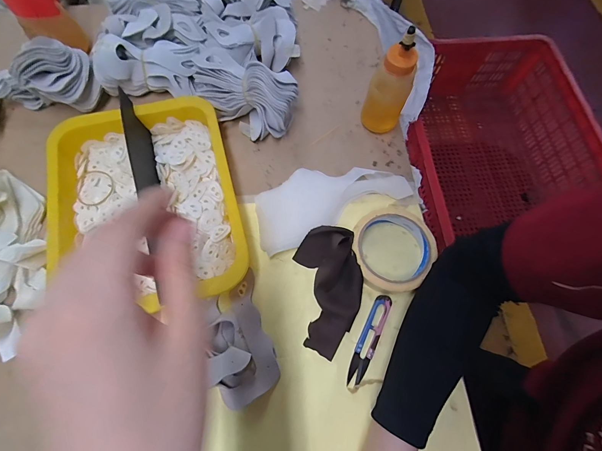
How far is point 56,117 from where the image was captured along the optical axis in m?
0.416

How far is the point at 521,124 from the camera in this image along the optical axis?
886mm

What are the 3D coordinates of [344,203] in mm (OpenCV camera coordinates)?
(54, -28, 383)

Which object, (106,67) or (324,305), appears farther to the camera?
(106,67)

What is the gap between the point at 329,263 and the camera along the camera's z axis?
0.333m

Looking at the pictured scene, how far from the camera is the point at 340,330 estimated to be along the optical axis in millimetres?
331

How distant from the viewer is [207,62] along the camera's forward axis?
37.7 centimetres

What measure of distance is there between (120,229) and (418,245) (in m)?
0.327

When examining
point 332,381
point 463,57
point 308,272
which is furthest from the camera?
point 463,57

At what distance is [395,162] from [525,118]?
72.8 centimetres

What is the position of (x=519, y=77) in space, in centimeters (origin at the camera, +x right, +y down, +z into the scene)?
(63.3, -43.0, 88.6)

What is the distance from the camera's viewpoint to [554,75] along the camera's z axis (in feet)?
2.534

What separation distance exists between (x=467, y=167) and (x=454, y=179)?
59 mm

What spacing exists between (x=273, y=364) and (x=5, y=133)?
0.458 meters

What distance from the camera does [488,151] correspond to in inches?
34.52

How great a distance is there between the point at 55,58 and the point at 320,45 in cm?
35.5

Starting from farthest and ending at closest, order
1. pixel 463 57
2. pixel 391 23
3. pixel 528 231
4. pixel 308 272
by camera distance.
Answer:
1. pixel 463 57
2. pixel 391 23
3. pixel 308 272
4. pixel 528 231

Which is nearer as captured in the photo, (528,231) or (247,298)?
(528,231)

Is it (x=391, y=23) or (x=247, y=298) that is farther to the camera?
(x=391, y=23)

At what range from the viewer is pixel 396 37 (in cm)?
59.9

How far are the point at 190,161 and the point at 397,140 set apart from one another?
0.276 meters

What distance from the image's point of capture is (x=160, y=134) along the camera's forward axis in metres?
0.399

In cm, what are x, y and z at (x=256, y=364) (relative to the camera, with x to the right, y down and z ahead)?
(-4.6, 14.3, 31.5)
